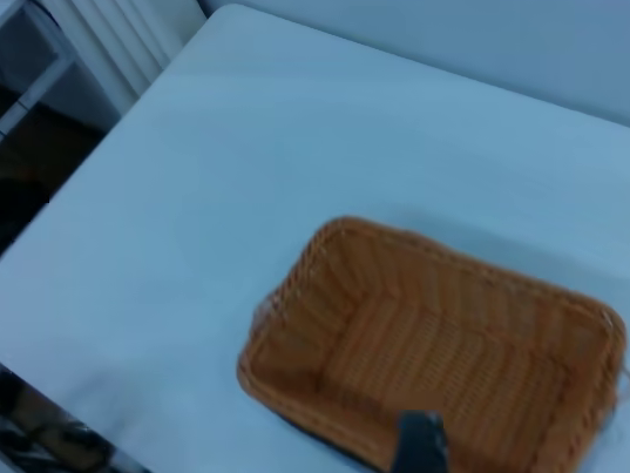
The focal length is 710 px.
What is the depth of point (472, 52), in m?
0.86
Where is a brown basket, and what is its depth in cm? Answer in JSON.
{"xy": [444, 366], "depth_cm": 71.8}
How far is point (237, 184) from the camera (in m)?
0.89
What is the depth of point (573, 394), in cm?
65.0
